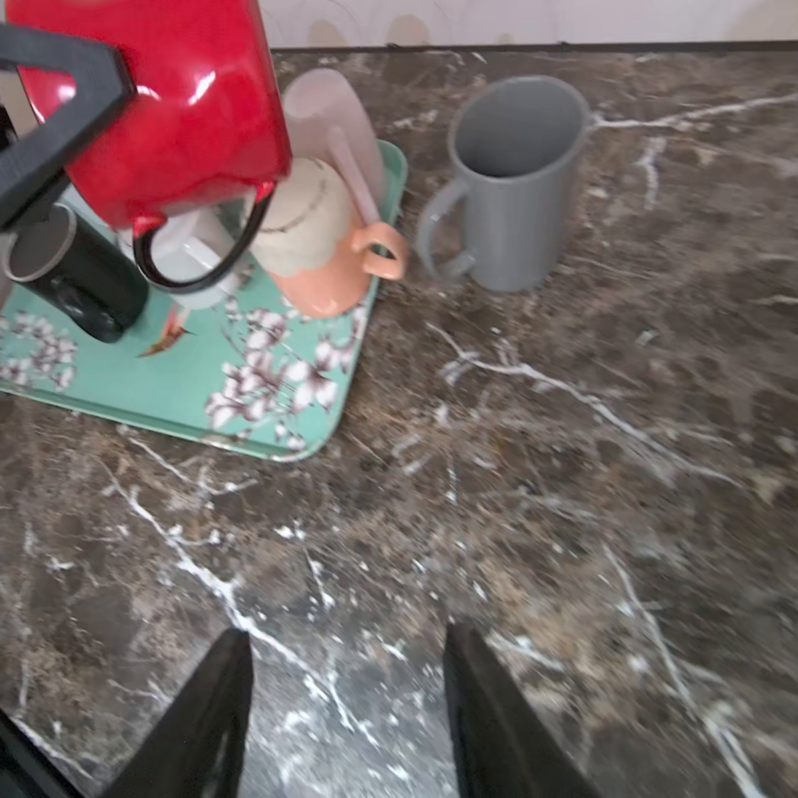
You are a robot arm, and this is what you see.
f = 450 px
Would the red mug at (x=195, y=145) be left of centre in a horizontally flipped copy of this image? no
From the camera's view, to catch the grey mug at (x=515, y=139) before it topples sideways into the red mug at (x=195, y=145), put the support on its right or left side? left
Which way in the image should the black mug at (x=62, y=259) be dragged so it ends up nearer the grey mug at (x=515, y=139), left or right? right
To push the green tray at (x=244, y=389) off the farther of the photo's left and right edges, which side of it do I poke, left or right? left
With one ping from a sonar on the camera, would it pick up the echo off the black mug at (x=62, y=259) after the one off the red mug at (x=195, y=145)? yes
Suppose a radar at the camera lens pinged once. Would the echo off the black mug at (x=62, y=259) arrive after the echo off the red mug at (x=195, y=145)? yes
